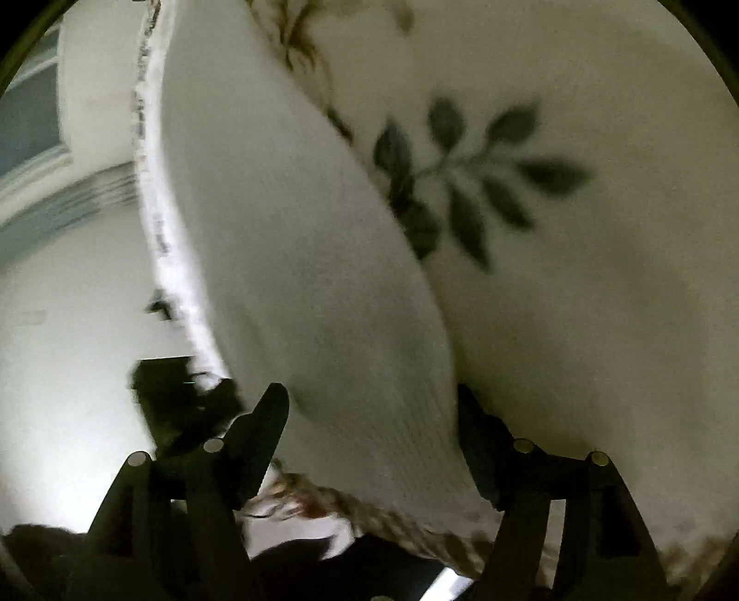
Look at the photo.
**Question:** Between the white knit garment @ [295, 258] and point [317, 225], how far is it, in millimeters? Answer "unknown" if you can't see it.
**Answer:** 21 millimeters.

**Question:** Can you estimate how far the dark green leaf sprig @ [467, 224] is from point [507, 168], in millimeters? Answer "unknown" if you can't see it.
**Answer:** 19 millimeters.

